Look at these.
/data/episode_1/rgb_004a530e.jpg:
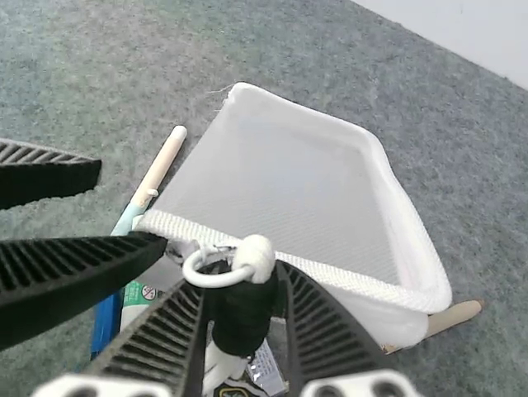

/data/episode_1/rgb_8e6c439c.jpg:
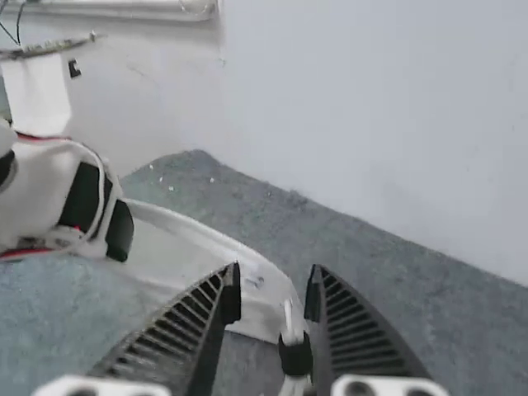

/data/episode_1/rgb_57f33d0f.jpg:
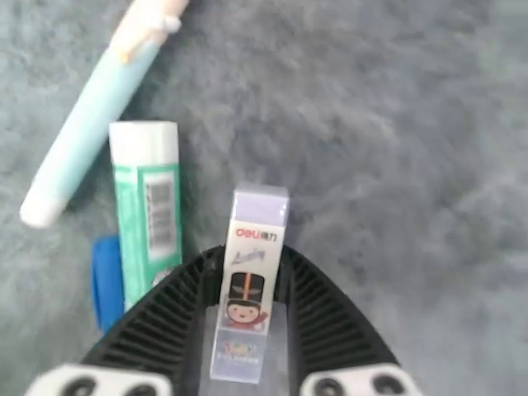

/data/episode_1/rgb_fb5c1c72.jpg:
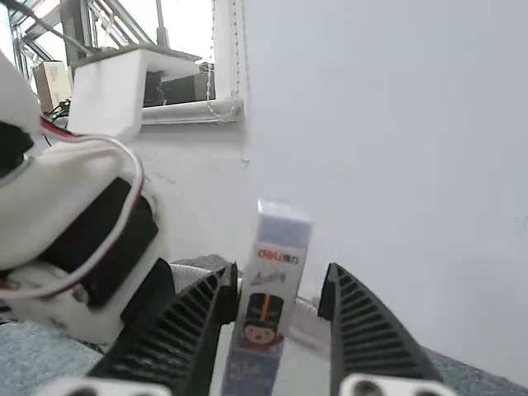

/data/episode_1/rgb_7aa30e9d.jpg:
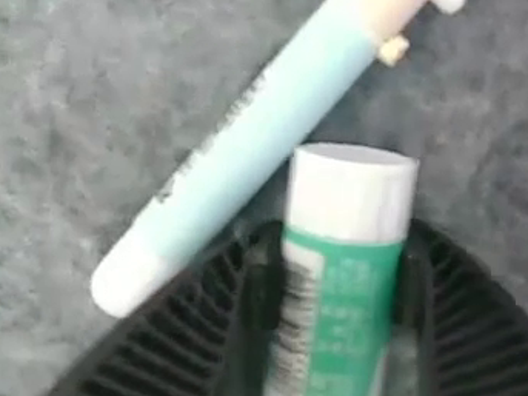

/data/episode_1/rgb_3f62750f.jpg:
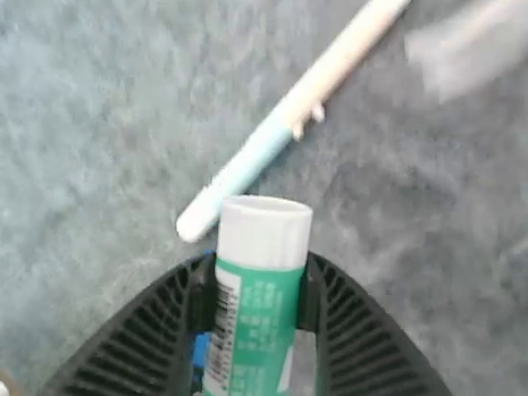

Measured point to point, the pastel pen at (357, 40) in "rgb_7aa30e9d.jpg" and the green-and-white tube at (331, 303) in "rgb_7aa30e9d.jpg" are 42 millimeters apart.
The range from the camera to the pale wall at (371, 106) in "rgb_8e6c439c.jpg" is 427 millimeters.
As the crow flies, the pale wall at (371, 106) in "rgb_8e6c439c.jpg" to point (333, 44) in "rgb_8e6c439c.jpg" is 82 millimeters.
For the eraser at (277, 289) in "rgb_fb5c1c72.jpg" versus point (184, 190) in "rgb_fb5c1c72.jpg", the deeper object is point (184, 190) in "rgb_fb5c1c72.jpg".
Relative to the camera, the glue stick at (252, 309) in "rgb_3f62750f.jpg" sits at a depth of 117 millimeters.
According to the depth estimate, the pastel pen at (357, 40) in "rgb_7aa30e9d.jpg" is 110 millimeters from the camera.
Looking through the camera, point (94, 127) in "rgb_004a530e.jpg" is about 311 millimeters away.
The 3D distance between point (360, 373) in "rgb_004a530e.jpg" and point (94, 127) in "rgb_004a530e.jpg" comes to 302 millimeters.
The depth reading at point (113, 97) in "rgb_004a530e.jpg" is 330 millimeters.
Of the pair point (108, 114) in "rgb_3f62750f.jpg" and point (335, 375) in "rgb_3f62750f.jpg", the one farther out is point (108, 114) in "rgb_3f62750f.jpg".
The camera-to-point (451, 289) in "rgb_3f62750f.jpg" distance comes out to 213 millimeters.
